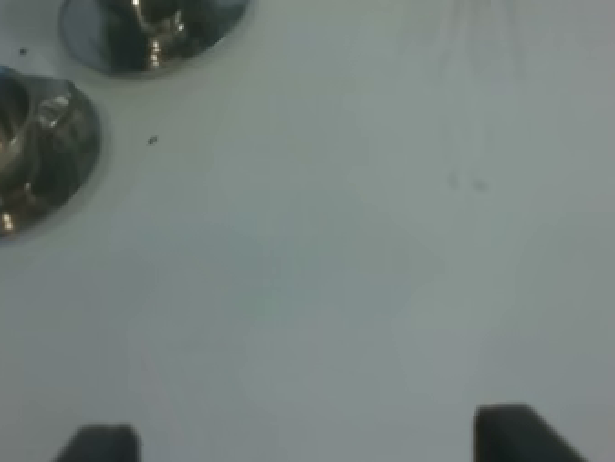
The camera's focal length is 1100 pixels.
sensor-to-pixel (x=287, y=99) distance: 50.7 cm
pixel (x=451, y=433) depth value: 39.7 cm
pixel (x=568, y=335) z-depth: 41.4 cm
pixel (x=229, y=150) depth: 49.4 cm
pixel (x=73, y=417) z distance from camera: 42.2 cm
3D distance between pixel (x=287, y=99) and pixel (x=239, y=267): 9.5 cm
